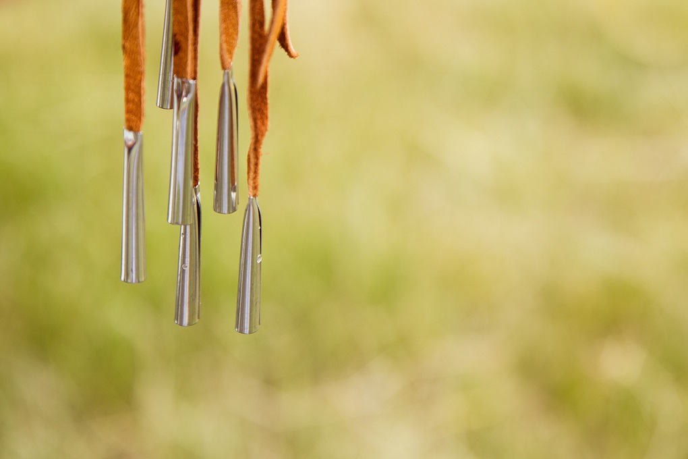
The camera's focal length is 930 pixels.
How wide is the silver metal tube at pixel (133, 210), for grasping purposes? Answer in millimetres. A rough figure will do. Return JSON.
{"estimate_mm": 7}
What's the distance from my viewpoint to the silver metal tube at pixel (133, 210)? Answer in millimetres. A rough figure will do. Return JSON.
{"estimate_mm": 307}
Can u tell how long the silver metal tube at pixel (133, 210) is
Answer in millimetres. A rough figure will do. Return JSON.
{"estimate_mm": 50}
